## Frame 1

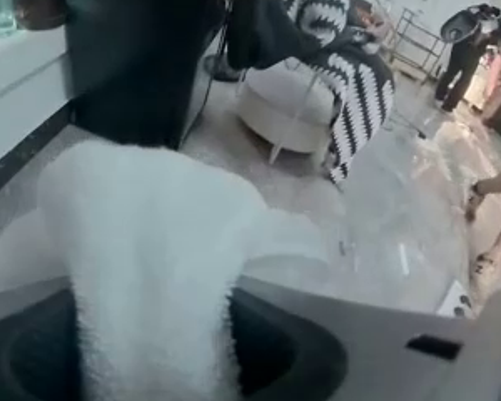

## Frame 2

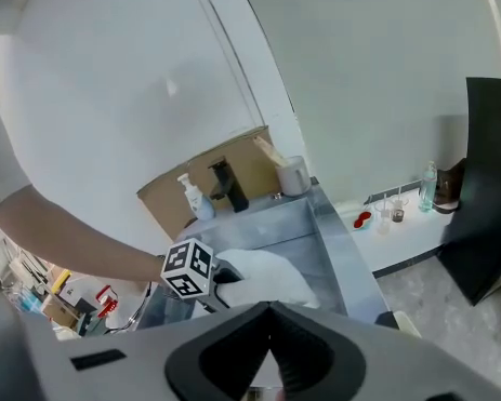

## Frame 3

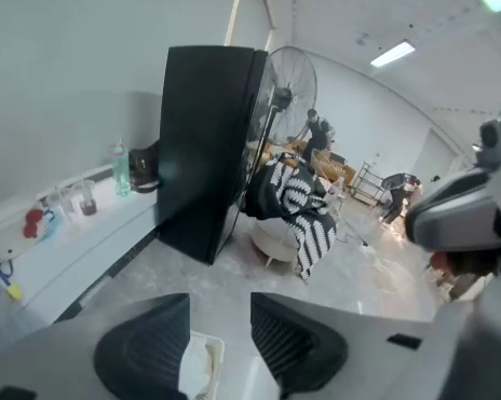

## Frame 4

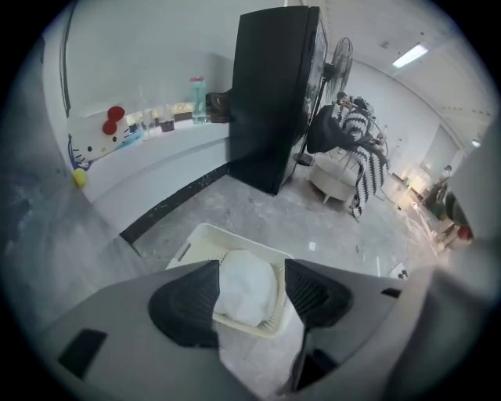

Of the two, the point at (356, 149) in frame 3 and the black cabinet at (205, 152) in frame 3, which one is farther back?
The point at (356, 149) in frame 3
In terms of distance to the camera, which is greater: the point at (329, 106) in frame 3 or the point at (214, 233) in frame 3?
The point at (329, 106) in frame 3
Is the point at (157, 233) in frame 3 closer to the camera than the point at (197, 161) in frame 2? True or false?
False
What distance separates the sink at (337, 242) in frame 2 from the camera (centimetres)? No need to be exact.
25 centimetres
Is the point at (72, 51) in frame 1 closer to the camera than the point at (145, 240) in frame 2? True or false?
True
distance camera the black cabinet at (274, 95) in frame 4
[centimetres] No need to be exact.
43 centimetres
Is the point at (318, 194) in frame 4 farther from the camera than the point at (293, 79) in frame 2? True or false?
True
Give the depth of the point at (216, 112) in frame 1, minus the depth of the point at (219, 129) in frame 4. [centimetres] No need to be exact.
48 centimetres
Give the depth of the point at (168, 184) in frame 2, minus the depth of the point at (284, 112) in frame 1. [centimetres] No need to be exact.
-31 centimetres
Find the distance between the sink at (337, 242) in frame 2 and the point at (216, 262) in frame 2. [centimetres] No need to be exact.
25 centimetres
